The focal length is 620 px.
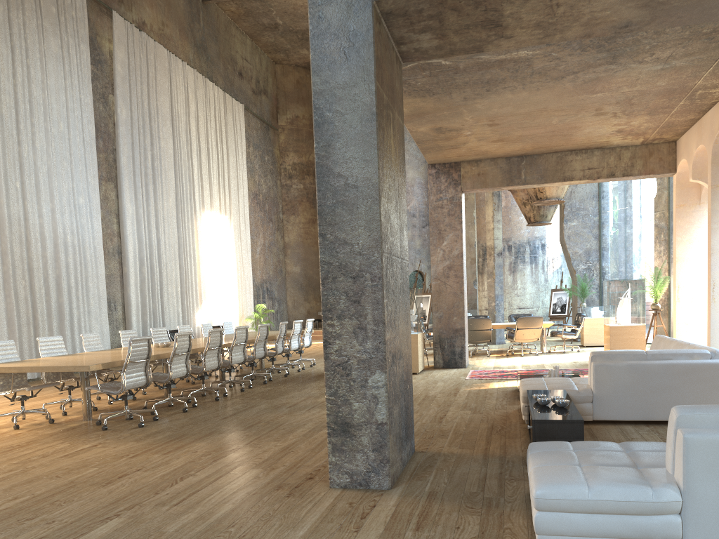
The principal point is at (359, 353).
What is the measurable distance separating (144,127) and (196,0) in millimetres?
6146

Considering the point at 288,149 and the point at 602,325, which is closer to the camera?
the point at 602,325

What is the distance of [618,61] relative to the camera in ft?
22.4

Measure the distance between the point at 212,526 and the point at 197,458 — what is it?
70.4 inches

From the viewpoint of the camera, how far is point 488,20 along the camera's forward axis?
14.3 feet

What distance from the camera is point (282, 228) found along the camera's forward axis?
2651cm

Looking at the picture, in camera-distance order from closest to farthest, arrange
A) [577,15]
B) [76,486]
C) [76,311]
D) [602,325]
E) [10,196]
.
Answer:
[577,15]
[76,486]
[10,196]
[76,311]
[602,325]

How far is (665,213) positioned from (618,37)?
954 cm

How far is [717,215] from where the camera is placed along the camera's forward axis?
29.0 ft

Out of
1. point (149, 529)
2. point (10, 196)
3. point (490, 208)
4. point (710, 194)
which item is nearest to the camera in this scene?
point (149, 529)

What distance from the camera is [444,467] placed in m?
4.79

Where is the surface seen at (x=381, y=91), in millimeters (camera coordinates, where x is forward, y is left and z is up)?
(4235, -152, 1794)

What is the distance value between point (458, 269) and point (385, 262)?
7.59m

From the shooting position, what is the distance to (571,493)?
3.05m

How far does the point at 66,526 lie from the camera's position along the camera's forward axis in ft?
12.4

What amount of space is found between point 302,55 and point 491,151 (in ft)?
57.7

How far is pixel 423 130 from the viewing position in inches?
365

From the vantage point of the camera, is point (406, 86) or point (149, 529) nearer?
point (149, 529)

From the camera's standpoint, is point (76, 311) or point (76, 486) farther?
point (76, 311)

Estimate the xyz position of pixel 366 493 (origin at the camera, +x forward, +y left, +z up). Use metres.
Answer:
(4.21, -0.05, -0.96)

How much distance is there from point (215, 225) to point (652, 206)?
2725 centimetres

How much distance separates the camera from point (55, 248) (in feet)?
42.5

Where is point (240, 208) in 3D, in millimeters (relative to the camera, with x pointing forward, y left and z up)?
(22012, 4246, 5143)
